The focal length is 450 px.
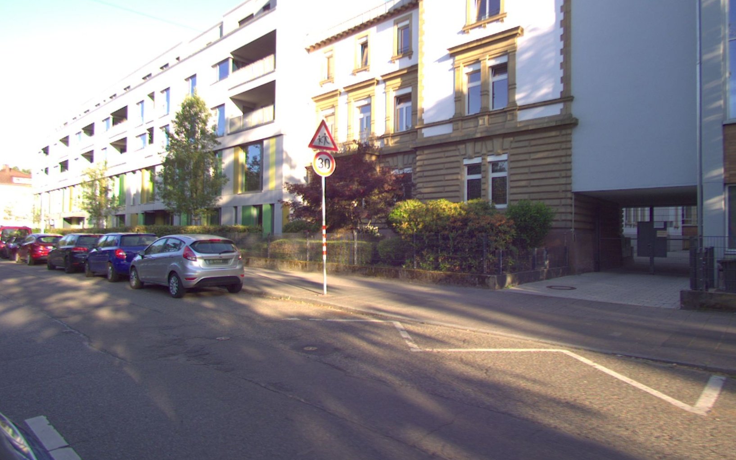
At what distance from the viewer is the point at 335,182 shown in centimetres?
1532

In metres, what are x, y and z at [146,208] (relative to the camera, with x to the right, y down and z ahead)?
(-18.55, -1.78, 38.28)

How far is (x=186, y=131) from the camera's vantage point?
26.6 meters

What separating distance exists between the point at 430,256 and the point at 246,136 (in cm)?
1831

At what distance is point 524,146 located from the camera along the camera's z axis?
1656 cm

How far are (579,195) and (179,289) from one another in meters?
13.4

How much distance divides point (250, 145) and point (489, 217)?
1999 cm

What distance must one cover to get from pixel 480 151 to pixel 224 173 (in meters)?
18.1

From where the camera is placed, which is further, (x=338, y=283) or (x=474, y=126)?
(x=474, y=126)

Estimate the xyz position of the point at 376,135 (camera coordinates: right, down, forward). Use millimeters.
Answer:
(441, -4587, 22425)

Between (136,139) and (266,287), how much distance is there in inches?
1348

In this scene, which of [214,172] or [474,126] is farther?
[214,172]

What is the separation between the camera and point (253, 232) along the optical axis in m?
24.6

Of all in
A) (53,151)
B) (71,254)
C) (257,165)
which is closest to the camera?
(71,254)

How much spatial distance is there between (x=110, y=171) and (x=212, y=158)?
22178 millimetres

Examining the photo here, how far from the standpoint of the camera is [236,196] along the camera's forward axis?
28.5 m

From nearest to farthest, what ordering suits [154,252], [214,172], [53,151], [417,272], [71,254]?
[154,252], [417,272], [71,254], [214,172], [53,151]

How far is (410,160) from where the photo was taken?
68.7 feet

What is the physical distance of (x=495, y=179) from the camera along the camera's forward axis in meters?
18.1

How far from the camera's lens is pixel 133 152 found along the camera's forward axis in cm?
4043

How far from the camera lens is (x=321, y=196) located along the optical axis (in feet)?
51.7

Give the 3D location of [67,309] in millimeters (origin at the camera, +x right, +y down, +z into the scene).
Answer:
(-5669, 1471, 8727)

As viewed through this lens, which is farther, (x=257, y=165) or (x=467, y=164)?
(x=257, y=165)
